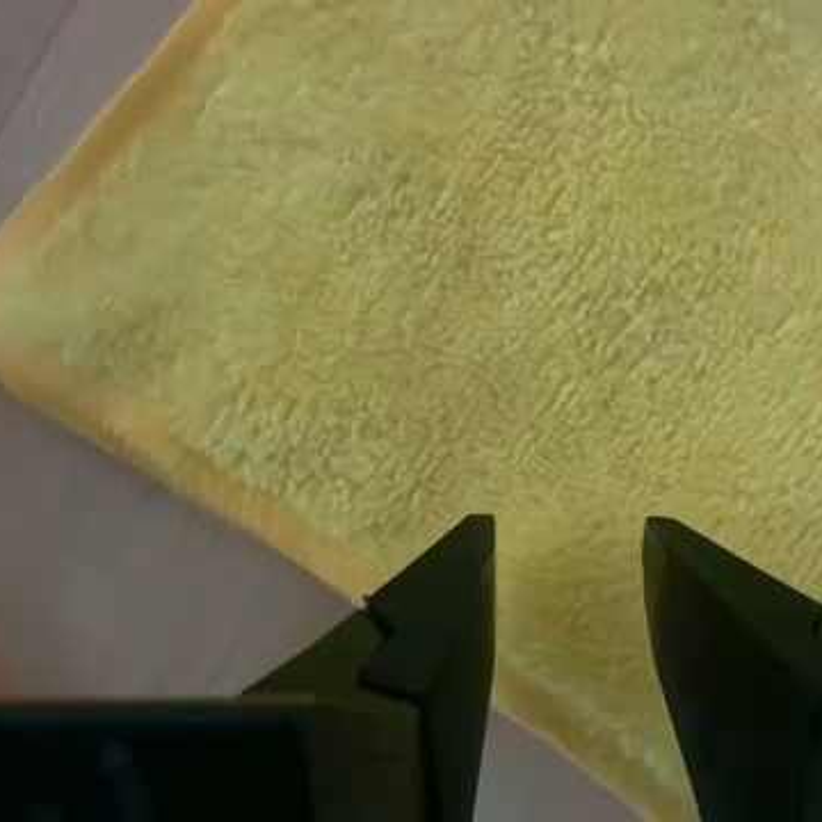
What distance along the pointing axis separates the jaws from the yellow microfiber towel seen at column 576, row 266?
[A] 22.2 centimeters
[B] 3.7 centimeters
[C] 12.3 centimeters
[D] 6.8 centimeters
[B]
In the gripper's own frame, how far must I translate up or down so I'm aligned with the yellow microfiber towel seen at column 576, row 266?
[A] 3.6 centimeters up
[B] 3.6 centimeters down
[A]
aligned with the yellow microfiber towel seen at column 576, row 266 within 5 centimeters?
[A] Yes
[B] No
[A]
